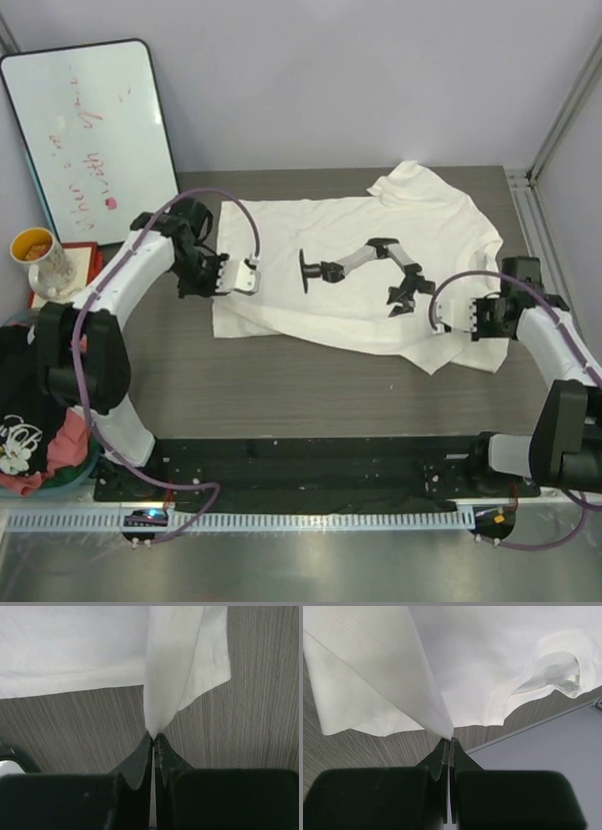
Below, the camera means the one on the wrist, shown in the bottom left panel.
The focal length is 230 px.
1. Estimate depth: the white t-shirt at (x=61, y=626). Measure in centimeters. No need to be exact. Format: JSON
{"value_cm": 22}
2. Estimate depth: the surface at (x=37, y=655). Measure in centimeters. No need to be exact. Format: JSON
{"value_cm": 24}
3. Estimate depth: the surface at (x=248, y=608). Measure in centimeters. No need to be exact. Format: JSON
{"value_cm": 18}
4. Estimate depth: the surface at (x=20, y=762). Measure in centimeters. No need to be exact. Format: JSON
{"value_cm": 32}
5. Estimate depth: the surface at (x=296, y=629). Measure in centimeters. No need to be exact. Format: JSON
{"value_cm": 18}
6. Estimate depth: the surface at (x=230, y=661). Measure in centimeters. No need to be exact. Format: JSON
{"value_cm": 20}
